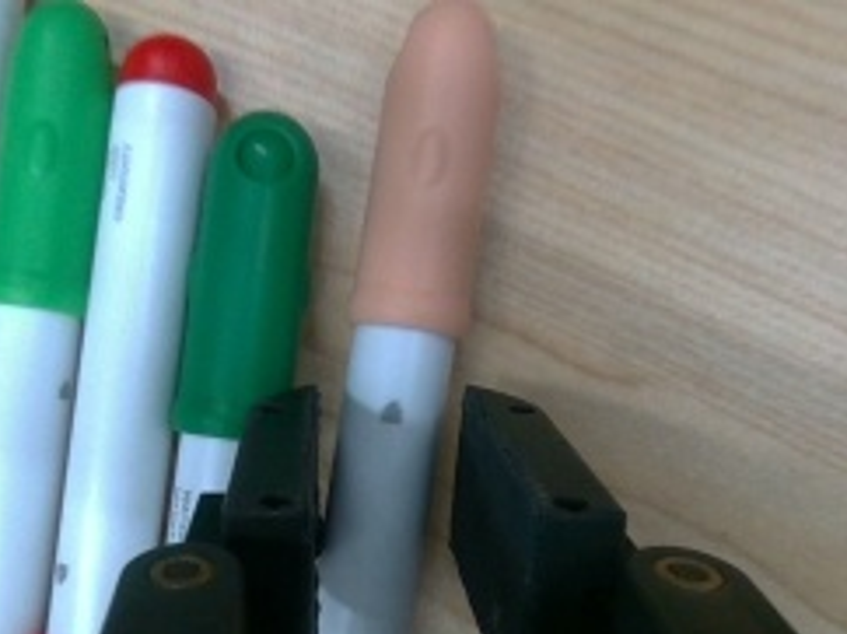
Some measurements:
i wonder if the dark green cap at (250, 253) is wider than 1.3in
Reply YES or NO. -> NO
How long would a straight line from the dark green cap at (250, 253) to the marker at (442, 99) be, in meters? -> Approximately 0.033m
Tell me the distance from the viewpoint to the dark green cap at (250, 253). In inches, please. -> Approximately 4.2in
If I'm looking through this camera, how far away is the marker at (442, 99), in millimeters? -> Approximately 102mm
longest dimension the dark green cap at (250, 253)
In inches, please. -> Approximately 1.8in
